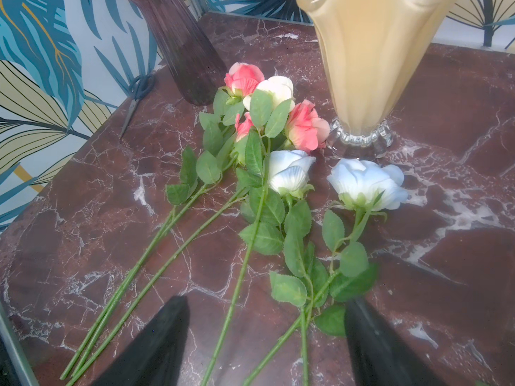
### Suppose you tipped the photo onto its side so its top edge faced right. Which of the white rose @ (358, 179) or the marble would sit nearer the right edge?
The white rose.

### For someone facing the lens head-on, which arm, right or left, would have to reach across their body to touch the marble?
Right.

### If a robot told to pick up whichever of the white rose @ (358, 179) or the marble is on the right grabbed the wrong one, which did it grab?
The white rose.

